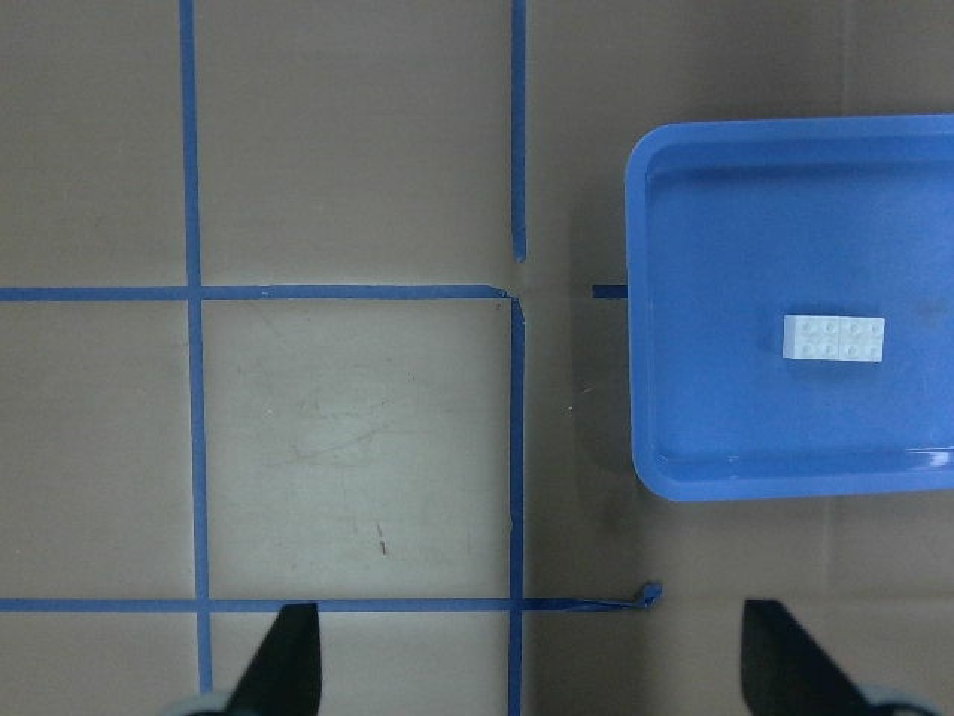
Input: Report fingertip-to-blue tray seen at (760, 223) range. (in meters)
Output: 0.435 meters
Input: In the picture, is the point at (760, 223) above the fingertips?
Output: yes
